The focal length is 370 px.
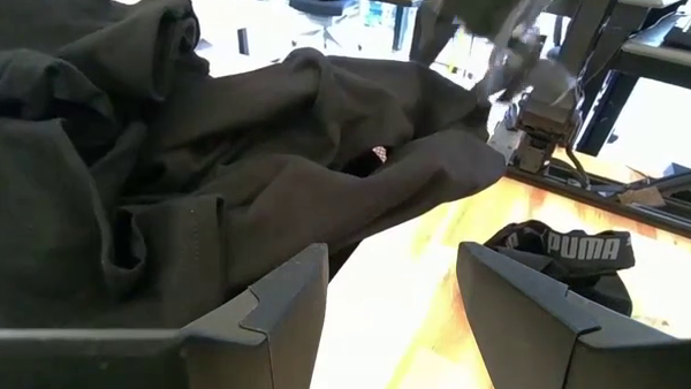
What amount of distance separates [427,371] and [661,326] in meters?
0.305

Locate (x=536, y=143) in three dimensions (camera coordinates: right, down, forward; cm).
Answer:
(32.0, -8.6, 62.0)

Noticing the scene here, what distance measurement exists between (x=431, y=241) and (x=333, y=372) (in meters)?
0.236

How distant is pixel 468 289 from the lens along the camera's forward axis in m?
0.093

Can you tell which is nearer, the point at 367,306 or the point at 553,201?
the point at 367,306

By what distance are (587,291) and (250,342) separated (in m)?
0.417

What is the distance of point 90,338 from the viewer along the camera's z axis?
0.037 meters

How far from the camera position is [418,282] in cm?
47.0

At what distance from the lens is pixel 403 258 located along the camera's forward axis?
0.501 m

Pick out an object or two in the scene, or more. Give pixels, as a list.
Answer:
- black garment (209, 170)

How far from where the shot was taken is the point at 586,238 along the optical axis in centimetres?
38.2

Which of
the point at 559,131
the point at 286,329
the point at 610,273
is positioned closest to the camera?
the point at 286,329

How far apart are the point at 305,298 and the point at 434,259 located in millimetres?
449

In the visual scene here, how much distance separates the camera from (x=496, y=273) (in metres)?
0.080

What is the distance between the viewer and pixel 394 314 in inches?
16.93

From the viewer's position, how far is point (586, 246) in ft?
1.246

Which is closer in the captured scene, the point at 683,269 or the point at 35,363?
the point at 35,363

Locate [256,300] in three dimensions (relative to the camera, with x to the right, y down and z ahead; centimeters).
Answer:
(-1.7, 2.0, 7.0)
